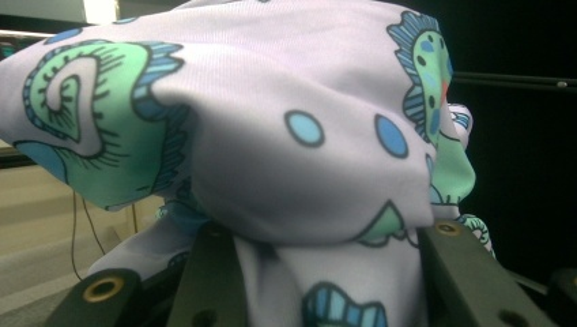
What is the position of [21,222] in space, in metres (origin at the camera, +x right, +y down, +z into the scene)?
(-1.001, 0.220, 1.097)

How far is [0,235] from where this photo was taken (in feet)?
3.50

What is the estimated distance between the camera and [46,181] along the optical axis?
1.12 meters

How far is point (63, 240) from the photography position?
1.20 meters

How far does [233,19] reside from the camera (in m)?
0.07

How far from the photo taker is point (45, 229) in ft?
3.79

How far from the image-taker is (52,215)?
1.16 metres

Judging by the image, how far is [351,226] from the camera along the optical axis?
0.06m

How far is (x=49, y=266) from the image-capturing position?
1167mm

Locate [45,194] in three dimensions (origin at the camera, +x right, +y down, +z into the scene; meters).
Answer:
(-0.935, 0.117, 1.126)

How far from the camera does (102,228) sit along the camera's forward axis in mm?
1303
